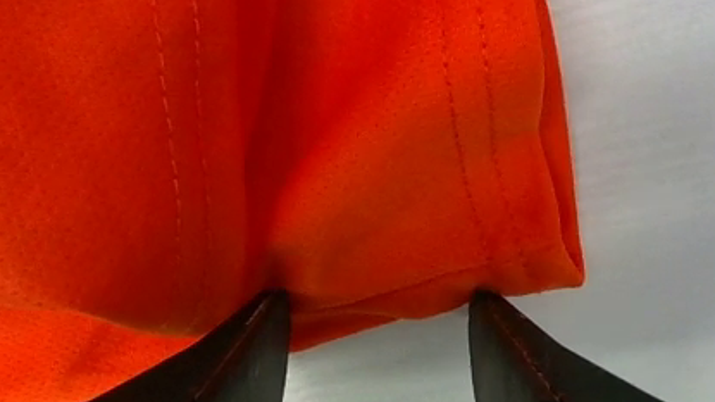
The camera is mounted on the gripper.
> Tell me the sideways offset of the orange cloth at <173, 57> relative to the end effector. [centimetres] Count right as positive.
-3
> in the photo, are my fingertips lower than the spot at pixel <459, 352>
no
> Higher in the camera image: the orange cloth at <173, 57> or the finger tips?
the orange cloth at <173, 57>
